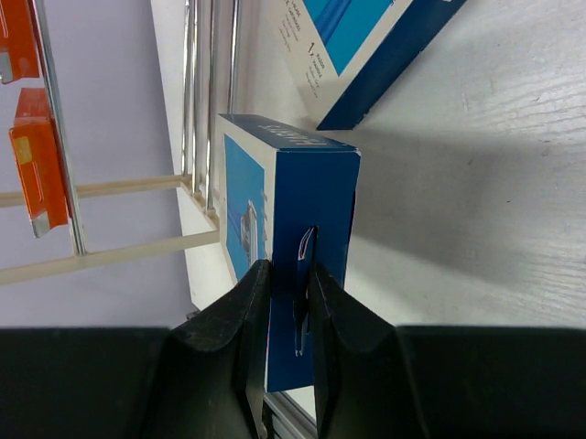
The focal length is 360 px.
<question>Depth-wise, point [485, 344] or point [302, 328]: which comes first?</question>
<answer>point [485, 344]</answer>
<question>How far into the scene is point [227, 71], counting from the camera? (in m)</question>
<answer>0.436m</answer>
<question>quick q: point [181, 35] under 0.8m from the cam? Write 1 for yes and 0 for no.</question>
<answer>1</answer>
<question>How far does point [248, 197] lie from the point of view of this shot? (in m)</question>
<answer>0.185m</answer>
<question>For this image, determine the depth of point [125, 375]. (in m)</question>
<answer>0.031m</answer>
